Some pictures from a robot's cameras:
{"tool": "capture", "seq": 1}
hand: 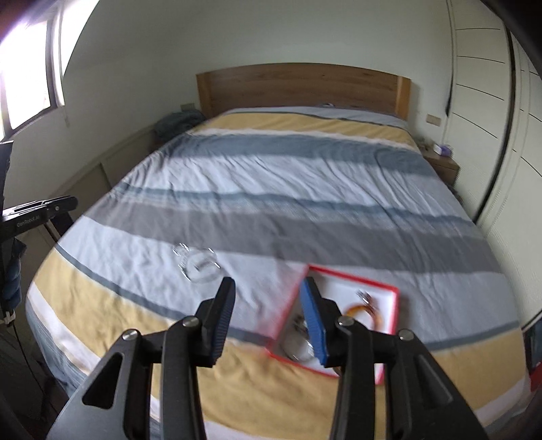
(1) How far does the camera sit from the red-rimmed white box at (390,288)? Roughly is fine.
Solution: around 0.4 meters
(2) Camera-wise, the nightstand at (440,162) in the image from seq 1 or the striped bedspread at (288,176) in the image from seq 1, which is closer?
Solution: the striped bedspread
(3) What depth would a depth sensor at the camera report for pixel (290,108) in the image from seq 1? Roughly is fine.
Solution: around 1.3 meters
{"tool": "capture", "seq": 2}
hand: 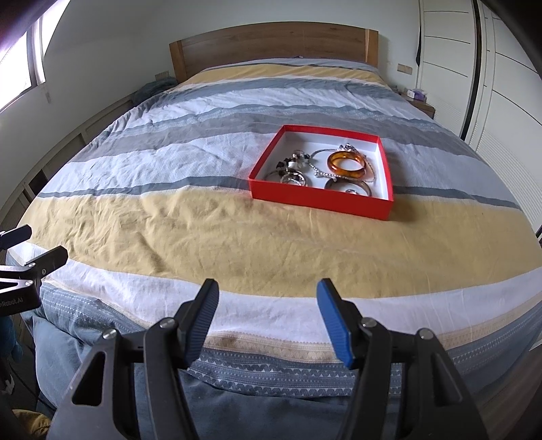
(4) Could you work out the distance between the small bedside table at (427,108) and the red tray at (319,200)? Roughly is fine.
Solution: around 1.9 meters
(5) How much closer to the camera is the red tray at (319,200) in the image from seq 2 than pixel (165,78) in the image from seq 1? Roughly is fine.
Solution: 1.2 meters
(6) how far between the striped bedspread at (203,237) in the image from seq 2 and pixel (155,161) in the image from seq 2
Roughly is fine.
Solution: around 0.3 meters
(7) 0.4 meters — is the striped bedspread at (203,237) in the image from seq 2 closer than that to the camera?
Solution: yes
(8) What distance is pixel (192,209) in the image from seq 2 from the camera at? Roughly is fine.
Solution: around 0.3 meters
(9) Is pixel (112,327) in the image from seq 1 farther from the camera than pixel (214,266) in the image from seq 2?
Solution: yes
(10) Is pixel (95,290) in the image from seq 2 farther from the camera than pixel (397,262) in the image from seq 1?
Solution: no
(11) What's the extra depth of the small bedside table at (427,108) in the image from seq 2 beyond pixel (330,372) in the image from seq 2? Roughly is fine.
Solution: around 1.0 meters
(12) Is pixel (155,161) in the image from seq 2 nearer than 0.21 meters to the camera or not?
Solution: no
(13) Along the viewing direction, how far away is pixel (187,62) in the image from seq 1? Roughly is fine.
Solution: around 1.4 meters
